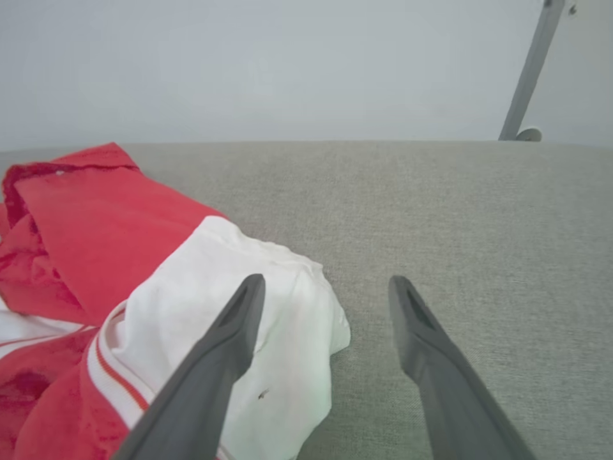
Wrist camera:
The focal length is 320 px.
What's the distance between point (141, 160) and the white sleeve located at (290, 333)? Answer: roughly 320 millimetres
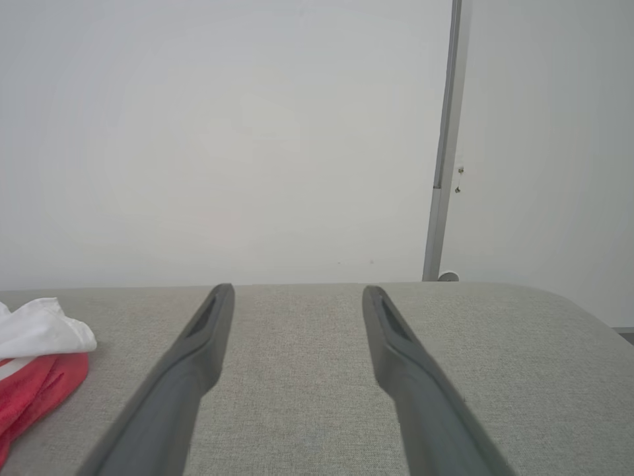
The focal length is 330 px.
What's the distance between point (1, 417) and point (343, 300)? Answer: roughly 337 millimetres
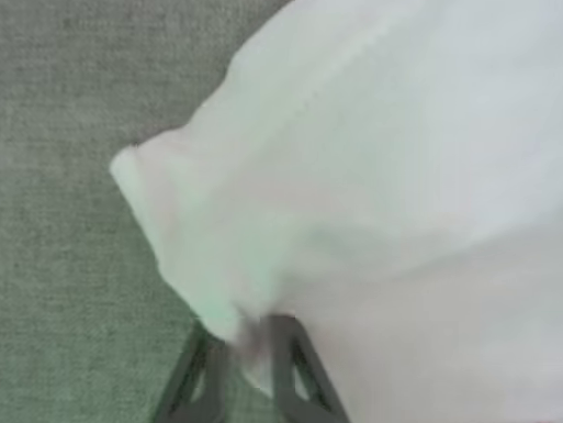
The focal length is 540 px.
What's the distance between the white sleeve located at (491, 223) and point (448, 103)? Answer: roughly 23 millimetres
